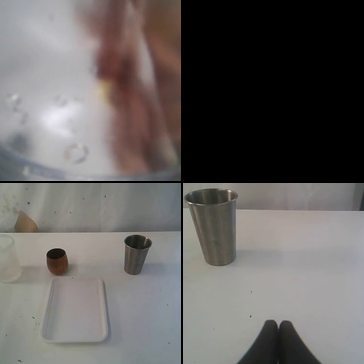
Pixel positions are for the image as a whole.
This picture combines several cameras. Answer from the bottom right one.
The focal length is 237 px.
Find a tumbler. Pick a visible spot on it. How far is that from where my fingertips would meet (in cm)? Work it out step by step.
Where the fingertips would meet: at (278, 347), depth ~ 12.0 cm
Tumbler: at (214, 226), depth ~ 39.8 cm
Forward = object depth - fingertip depth = 39.8 - 12.0 = 27.8 cm
Right of the fingertips ~ -10.4 cm
Down from the fingertips ~ -12.6 cm
Distance = sqrt(forward**2 + right**2 + down**2) = sqrt(27.8**2 + (-10.4)**2 + (-12.6)**2) = 32.2 cm
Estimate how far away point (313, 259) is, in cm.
48.0
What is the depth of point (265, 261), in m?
0.473
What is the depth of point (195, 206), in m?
0.376
